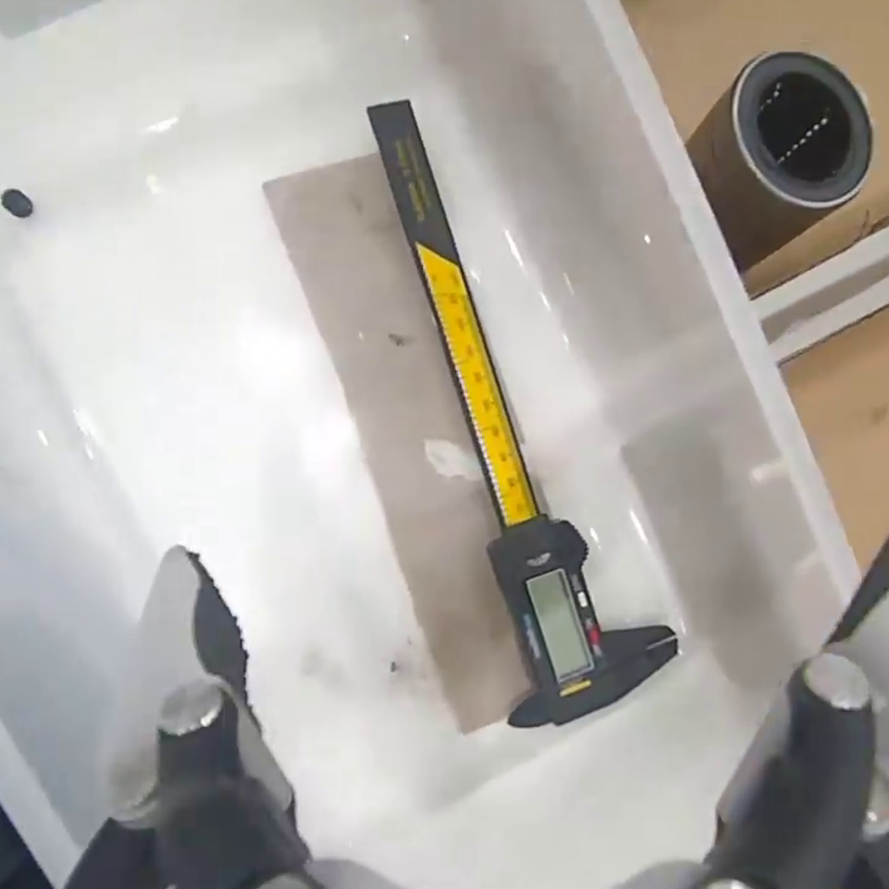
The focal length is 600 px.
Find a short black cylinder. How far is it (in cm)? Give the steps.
Location: (779, 166)
Opposite edges: (733, 85), (824, 216)
Span in the image = √((824 − 733)² + (216 − 85)²) = 160 px
True span ≈ 4.6 cm
Depth = focal length × true span ÷ span in the image = 600 × 4.6 ÷ 160 = 17.2 cm
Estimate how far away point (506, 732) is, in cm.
23.3
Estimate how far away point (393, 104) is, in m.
0.205
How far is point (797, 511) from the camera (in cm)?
15.2
